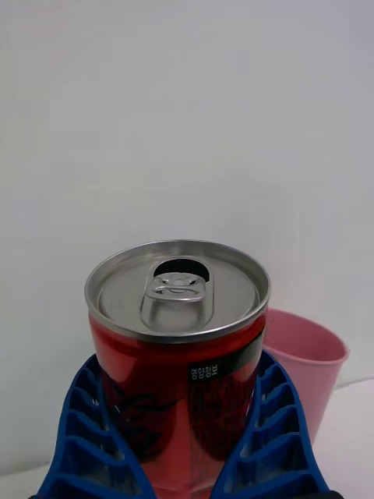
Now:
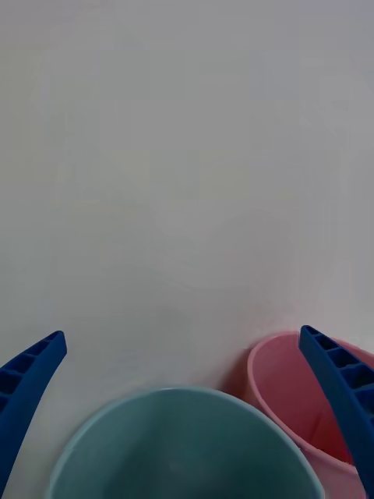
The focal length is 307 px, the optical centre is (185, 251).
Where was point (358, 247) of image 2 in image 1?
[321, 264]
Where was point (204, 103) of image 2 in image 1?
[213, 168]
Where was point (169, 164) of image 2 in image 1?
[194, 195]
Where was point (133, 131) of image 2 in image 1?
[179, 179]
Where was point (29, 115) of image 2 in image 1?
[139, 170]
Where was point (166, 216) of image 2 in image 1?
[190, 220]
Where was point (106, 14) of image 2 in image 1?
[173, 134]
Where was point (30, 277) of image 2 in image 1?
[127, 237]
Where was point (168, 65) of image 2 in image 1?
[197, 152]
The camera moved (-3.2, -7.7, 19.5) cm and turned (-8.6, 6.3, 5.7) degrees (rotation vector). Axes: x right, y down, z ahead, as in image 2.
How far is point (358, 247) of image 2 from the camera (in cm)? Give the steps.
Same point in image 1: (321, 264)
Lens distortion: small
Corrected for the turn = (321, 264) rotated by (8.6, -6.3, -5.7) degrees = (282, 207)
Disparity in x = 282 - 358 = -76 px
Pixels from centre = 282 - 185 = 97 px
Depth = (focal length * move right - pixels from centre * move ahead) / disparity = (307 * (-3.2) - 97 * 19.5) / (-76) = (-982.4 - 1891.5) / (-76) = -2873.9 / (-76) = 37.8 cm
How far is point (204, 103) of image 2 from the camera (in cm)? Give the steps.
Same point in image 1: (213, 168)
Lens distortion: small
Corrected for the turn = (213, 168) rotated by (8.6, -6.3, -5.7) degrees = (169, 116)
Disparity in x = 169 - 204 = -35 px
Pixels from centre = 169 - 185 = -16 px
Depth = (focal length * move right - pixels from centre * move ahead) / disparity = (307 * (-3.2) - (-16) * 19.5) / (-35) = (-982.4 - (-312)) / (-35) = -670.4 / (-35) = 19.2 cm
